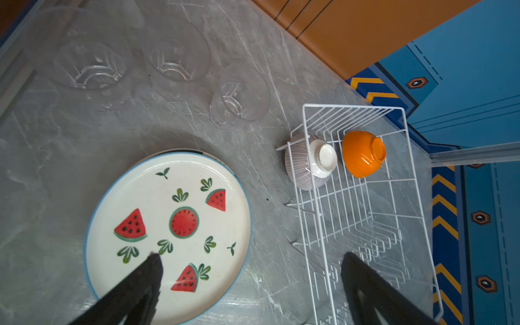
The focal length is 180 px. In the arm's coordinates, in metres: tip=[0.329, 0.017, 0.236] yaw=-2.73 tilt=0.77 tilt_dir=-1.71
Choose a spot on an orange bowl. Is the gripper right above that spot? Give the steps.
Orange bowl: pixel (363, 147)
Where the gripper would land: (189, 218)
Error right in the image ≈ 0.372 m
Error up in the image ≈ 0.131 m
Image right, in the arm's axes = (cos(yaw), sin(yaw)) = (cos(-2.73), sin(-2.73)) = (-0.916, -0.400)
Image up, in the arm's axes = (-sin(yaw), cos(yaw)) = (0.400, -0.916)
Move = error right × image right + error up × image up = 0.372 × (-0.916, -0.400) + 0.131 × (0.400, -0.916) = (-0.288, -0.269) m
Goal = tip + move = (0.329, 0.017) + (-0.288, -0.269) = (0.041, -0.252) m
Length of the move = √((-0.288)² + (-0.269)²) = 0.394 m
Lined up (within 0.02 m)? 0.394 ≥ 0.02, so no
